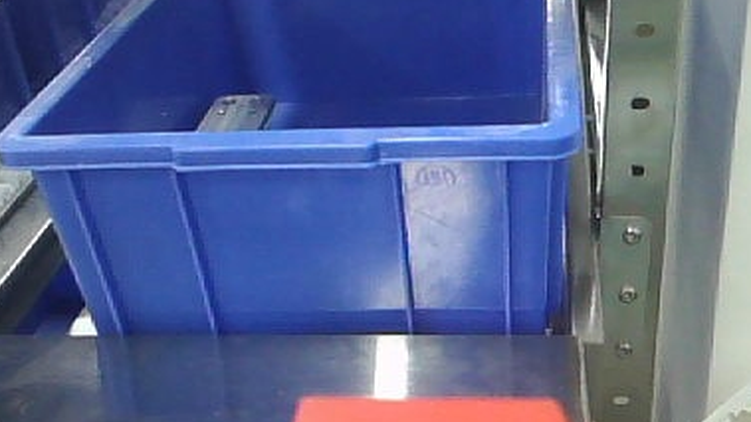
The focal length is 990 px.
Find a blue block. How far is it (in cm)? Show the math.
Location: (397, 197)
Endpoints: (6, 129), (581, 126)
Apparent size = √((581 − 6)² + (129 − 126)²) = 575 px
Real size ≈ 33.9 cm
Depth = focal length × real size ÷ apparent size = 990 × 33.9 ÷ 575 = 58.4 cm
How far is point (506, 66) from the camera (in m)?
0.976
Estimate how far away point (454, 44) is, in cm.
97.0
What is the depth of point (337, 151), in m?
0.539
